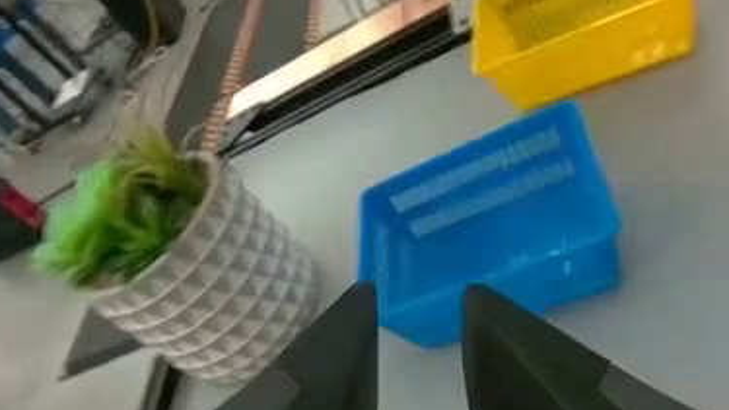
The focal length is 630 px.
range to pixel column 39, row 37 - 398.6 cm.
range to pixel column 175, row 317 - 40.6 cm.
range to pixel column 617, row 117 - 42.5 cm.
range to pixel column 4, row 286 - 316.9 cm.
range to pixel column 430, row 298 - 34.1 cm.
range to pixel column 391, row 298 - 39.9 cm.
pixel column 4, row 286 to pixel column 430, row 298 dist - 340.3 cm.
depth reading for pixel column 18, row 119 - 400.5 cm.
